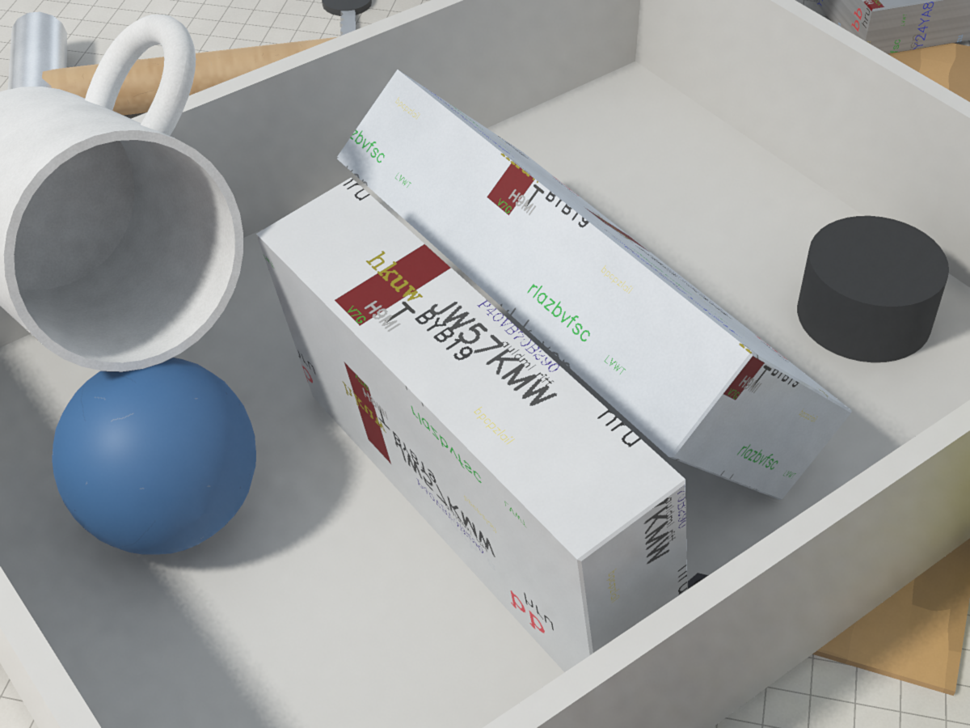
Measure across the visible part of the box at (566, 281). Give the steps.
True span ~ 20.7 cm
Endpoints: (362, 121), (805, 469)
Apparent span = sqrt((805 - 362)**2 + (469 - 121)**2) = 563 px
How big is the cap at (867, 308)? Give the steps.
True span ~ 6.0 cm
Endpoints: (856, 360), (888, 218)
Apparent span = sqrt((888 - 856)**2 + (360 - 218)**2) = 146 px
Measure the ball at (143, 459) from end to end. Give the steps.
True span ~ 6.5 cm
Endpoints: (54, 476), (255, 440)
Apparent span = sqrt((255 - 54)**2 + (476 - 440)**2) = 204 px
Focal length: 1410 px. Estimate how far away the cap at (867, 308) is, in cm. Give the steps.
Distance from the camera = focal length * true span / apparent span = 1410 * 6.0 / 146 = 57.9 cm
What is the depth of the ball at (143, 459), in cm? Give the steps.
Distance from the camera = focal length * true span / apparent span = 1410 * 6.5 / 204 = 44.9 cm
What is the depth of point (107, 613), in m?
0.47
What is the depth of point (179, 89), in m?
0.45
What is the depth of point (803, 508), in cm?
49.8
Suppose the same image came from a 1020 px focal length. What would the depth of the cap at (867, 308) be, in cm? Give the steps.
Distance from the camera = focal length * true span / apparent span = 1020 * 6.0 / 146 = 41.9 cm
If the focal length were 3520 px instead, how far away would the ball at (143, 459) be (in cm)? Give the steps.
Distance from the camera = focal length * true span / apparent span = 3520 * 6.5 / 204 = 112.2 cm
